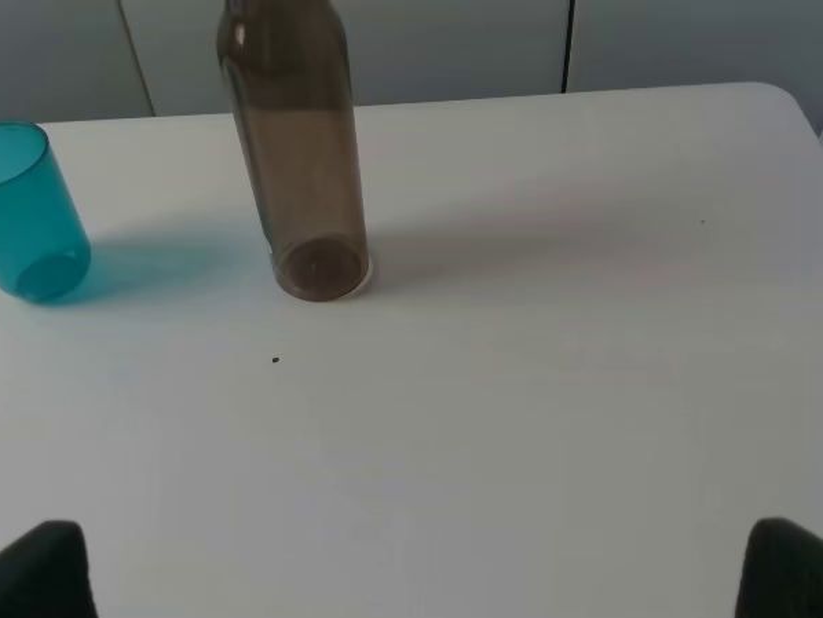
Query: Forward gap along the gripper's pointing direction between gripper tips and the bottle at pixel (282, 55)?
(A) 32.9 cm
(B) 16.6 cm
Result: A
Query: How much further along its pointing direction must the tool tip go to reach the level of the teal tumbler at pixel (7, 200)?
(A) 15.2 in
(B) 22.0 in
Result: A
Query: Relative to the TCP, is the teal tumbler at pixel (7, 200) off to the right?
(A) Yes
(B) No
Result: B
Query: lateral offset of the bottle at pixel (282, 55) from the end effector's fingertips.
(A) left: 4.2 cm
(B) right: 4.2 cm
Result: A
